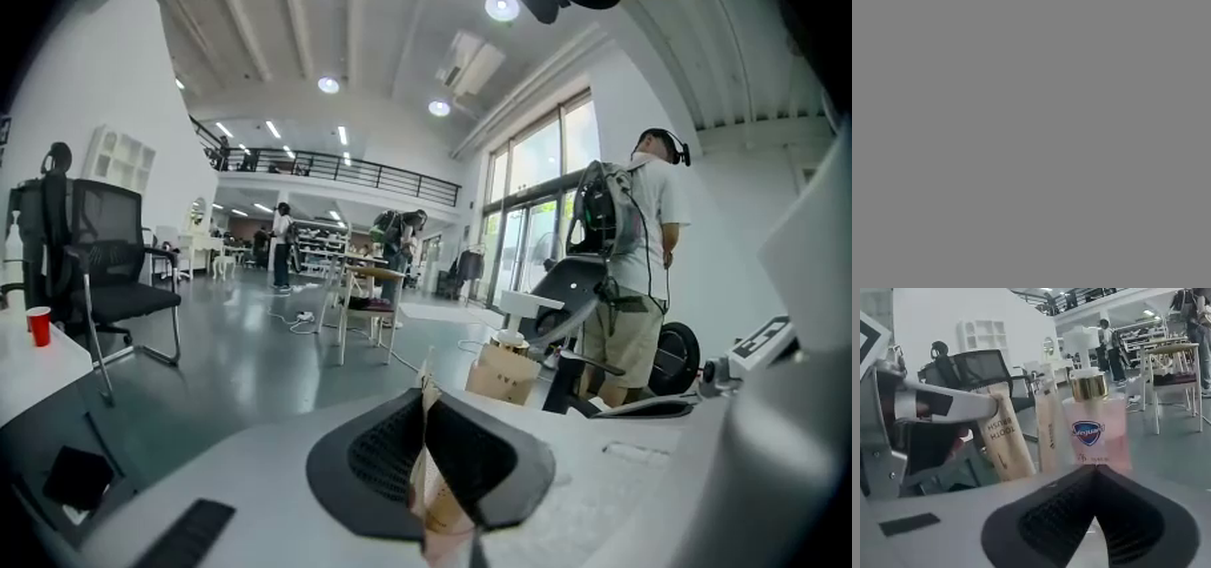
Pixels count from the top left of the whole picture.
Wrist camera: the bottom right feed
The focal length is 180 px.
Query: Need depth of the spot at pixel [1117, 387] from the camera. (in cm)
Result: Approximately 307.8cm
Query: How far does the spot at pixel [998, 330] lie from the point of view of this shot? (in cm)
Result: Approximately 369.9cm
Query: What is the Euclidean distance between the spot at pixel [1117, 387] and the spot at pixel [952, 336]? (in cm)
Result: Approximately 327.4cm
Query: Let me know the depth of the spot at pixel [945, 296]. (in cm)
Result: Approximately 287.1cm
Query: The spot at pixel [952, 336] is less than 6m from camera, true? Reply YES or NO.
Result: YES
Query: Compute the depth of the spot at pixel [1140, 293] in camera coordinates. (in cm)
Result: Approximately 353.1cm
